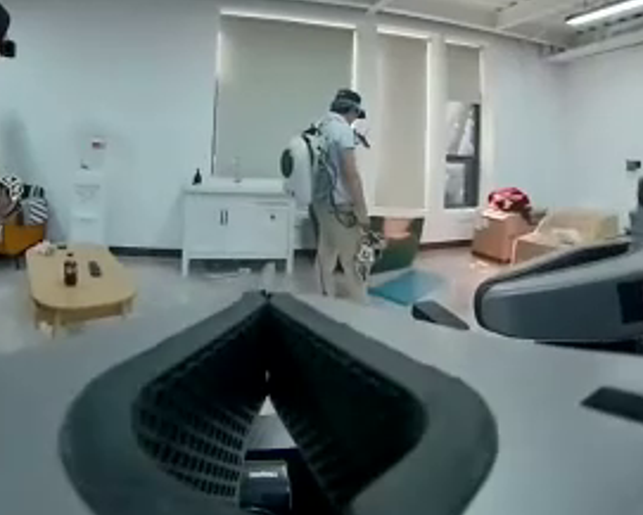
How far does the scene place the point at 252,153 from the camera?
11.638ft

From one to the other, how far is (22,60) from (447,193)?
5204mm

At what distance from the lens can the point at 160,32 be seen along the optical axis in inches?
110.09

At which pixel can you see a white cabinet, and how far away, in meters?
(238, 221), 3.174 meters

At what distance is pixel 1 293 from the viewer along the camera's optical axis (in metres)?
2.077

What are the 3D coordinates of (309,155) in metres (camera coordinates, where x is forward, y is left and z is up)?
(2.257, 0.068, 0.648)

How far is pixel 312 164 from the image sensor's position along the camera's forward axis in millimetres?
2274

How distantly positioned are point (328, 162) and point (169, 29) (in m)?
2.282

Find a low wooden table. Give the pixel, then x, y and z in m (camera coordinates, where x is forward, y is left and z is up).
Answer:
(91, 297), at (1.513, 1.034, -0.249)

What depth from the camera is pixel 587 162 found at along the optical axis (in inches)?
184.53

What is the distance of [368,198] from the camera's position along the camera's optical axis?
4159 mm

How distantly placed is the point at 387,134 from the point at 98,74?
3.274 m

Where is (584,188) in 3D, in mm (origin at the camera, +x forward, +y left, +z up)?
(4821, -3900, 727)

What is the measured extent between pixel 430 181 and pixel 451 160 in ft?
1.585

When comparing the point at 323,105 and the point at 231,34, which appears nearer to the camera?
the point at 231,34

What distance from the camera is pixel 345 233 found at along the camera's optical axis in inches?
96.27

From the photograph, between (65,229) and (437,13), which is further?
(437,13)

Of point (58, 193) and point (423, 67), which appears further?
point (423, 67)

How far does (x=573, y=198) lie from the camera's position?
504.4cm
